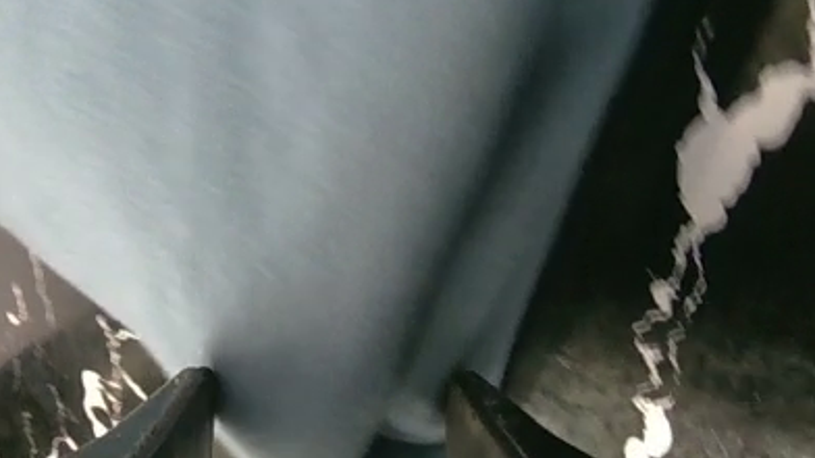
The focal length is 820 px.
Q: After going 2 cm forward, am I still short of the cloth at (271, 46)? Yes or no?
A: yes
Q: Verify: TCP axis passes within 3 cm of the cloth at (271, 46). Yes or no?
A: no
